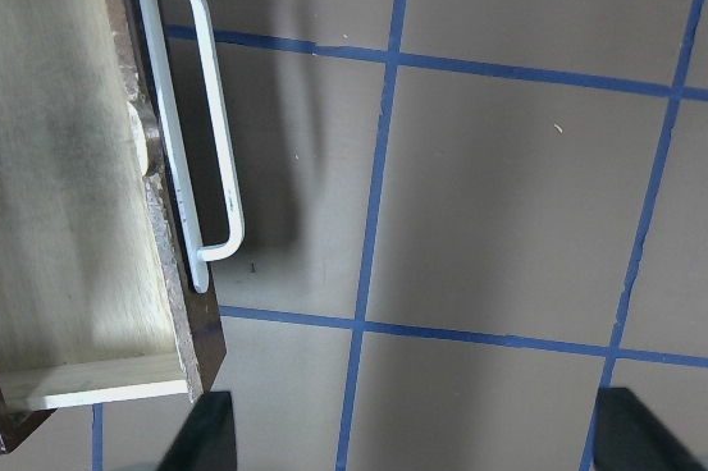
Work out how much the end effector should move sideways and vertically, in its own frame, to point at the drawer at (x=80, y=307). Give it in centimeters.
Go 21.9 cm left and 4.9 cm down.
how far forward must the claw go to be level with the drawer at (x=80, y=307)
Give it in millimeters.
The drawer at (x=80, y=307) is 247 mm ahead.
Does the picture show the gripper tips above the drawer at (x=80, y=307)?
No.
